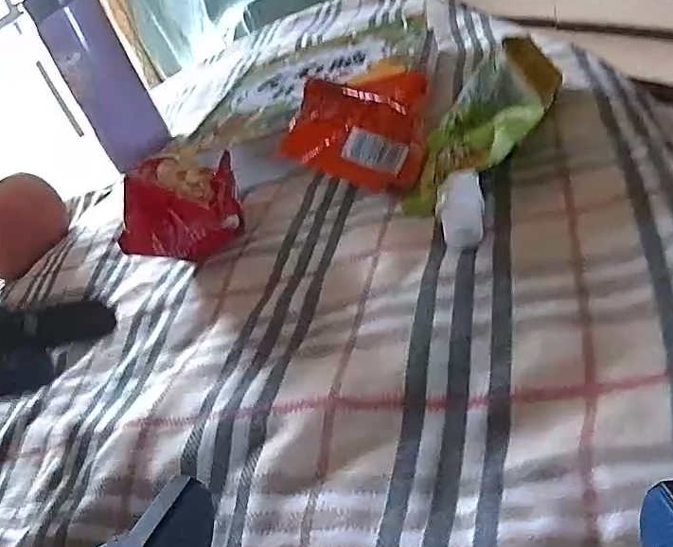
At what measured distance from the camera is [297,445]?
17.6 centimetres

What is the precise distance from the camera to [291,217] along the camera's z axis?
29.9cm

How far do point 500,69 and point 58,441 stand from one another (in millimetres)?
275

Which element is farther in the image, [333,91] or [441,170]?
[333,91]

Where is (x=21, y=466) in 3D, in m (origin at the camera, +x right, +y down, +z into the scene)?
(-0.153, 0.086, 0.237)

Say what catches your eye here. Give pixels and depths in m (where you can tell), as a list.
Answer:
- orange wrapper (358, 128): 0.273 m
- brown round fruit (17, 225): 0.435 m
- green pouch (491, 114)
- red snack wrapper (184, 206): 0.279 m
- small white bottle (464, 206): 0.213 m
- purple bottle (94, 60): 0.460 m

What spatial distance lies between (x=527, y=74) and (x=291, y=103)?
156 millimetres

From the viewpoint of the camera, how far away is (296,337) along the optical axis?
21.8cm

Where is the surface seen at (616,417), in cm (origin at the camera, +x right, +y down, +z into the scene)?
(7.2, 3.7, 13.5)

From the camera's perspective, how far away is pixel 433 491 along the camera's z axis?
5.69 inches

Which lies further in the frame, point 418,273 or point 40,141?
point 40,141

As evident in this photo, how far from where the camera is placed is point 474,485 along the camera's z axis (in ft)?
0.460

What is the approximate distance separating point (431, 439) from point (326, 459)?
1.29 inches

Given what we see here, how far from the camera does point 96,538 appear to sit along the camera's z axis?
7.13 inches

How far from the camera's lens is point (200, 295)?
0.904ft

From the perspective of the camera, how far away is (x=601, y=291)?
16.8cm

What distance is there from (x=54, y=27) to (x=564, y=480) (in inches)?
20.24
